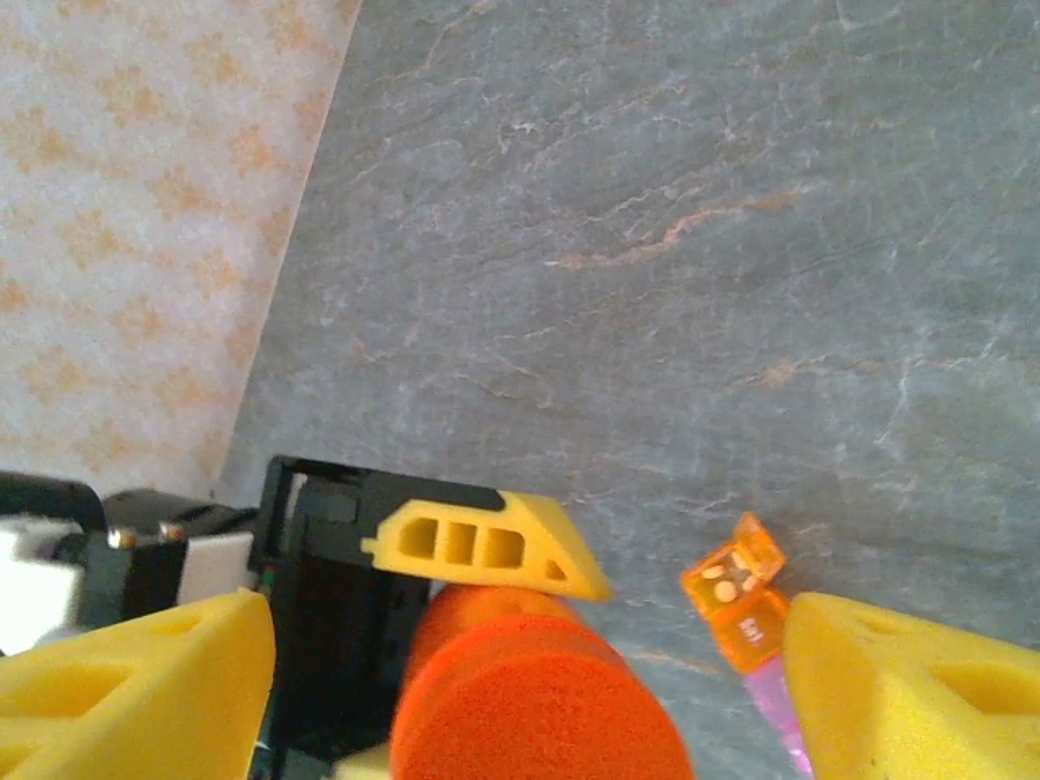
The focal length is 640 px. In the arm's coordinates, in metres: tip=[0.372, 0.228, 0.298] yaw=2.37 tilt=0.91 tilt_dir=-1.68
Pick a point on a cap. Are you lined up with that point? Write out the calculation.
Cap: pixel (537, 701)
Going straight down, the gripper lands at: (885, 553)
Offset right in the picture ≈ -0.006 m
Offset up in the picture ≈ -0.014 m
Picture right, in the arm's axes = (cos(yaw), sin(yaw)) = (cos(2.37), sin(2.37)) = (-0.717, 0.697)
Picture up, in the arm's axes = (-sin(yaw), cos(yaw)) = (-0.697, -0.717)
Move = offset right × picture right + offset up × picture up = -0.006 × (-0.717, 0.697) + (-0.014) × (-0.697, -0.717) = (0.014, 0.006) m
New position = tip + move = (0.372, 0.228) + (0.014, 0.006) = (0.386, 0.234) m
Distance to move = √(0.014² + 0.006²) = 0.015 m
Lined up (within 0.02 m)? 0.015 < 0.02, so yes
